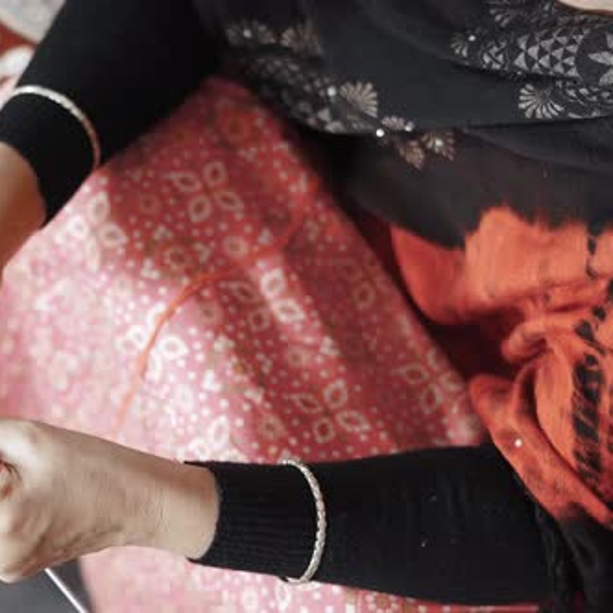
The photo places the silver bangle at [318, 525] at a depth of 80.8 cm.
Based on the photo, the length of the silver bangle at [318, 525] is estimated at 6.5 cm.
